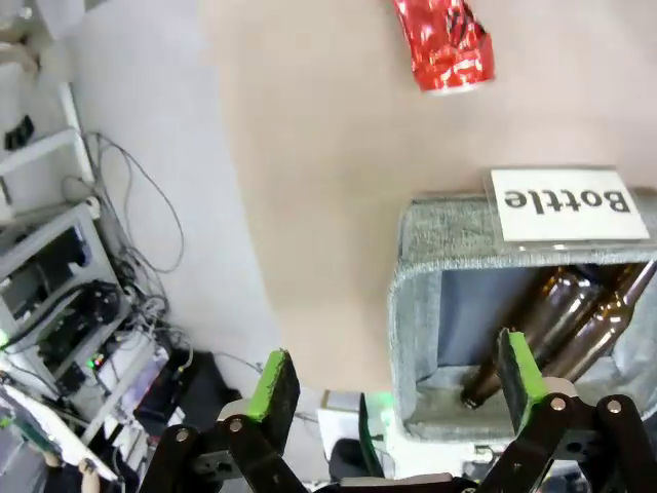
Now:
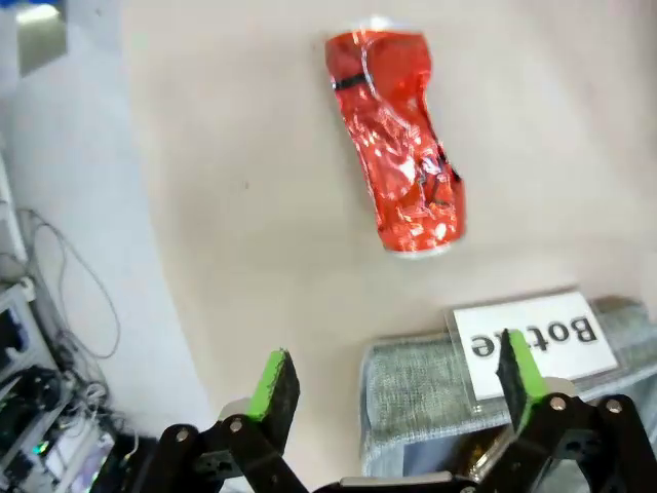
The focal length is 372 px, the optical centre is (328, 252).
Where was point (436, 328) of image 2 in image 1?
[474, 188]
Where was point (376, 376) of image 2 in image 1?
[411, 218]
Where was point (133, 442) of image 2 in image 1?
[188, 355]
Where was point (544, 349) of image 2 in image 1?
[576, 210]
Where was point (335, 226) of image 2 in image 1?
[379, 80]
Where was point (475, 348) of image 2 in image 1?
[508, 200]
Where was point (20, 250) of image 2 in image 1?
[86, 171]
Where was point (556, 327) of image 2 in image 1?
[590, 194]
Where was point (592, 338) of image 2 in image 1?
[625, 209]
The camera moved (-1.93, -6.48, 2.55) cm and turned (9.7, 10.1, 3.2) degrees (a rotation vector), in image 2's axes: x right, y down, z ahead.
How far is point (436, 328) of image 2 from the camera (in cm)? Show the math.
In image 1: (474, 188)
Lens distortion: too large to triangulate
Depth by eye ≈ 27.2 cm
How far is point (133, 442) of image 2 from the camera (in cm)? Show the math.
In image 1: (188, 355)
Lens distortion: too large to triangulate
Depth by eye ≈ 156.8 cm
